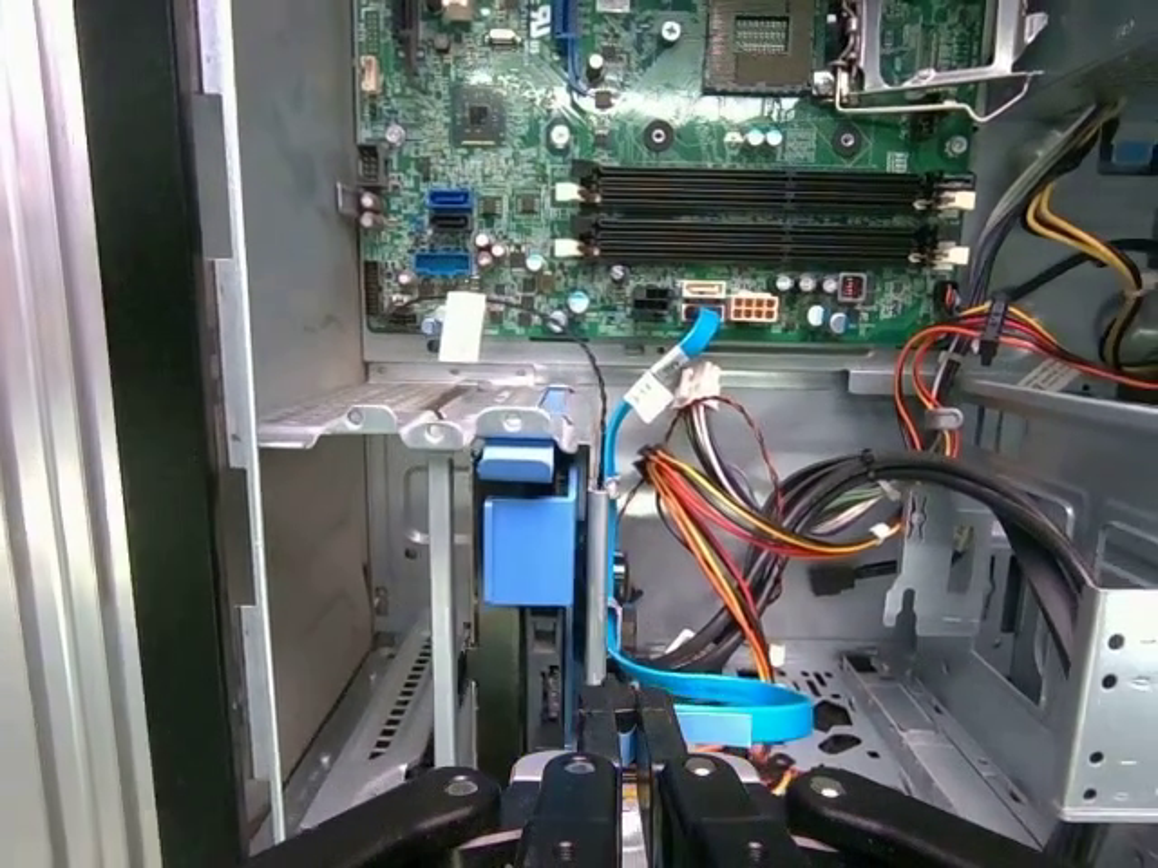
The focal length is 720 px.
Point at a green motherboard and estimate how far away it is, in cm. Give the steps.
Pixel: (597, 163)
Edges: (360, 172), (967, 172)
Apparent span = 967 − 360 = 607 px
Real span ≈ 24.1 cm
Depth = focal length × real span / apparent span = 720 × 24.1 / 607 = 28.6 cm
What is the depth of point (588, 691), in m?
0.158
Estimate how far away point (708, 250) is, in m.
0.286
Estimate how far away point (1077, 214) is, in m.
0.296
